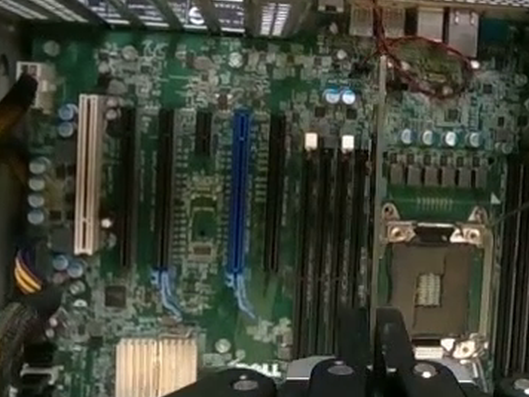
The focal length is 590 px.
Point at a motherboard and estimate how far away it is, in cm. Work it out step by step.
Pixel: (231, 189)
Endpoints: (27, 233), (501, 218)
Apparent size = √((501 − 27)² + (233 − 218)²) = 474 px
Real size ≈ 27.7 cm
Distance = focal length × real size ÷ apparent size = 590 × 27.7 ÷ 474 = 34.5 cm
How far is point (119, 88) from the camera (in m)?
0.329
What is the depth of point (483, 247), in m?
0.358
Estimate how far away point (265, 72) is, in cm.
33.8
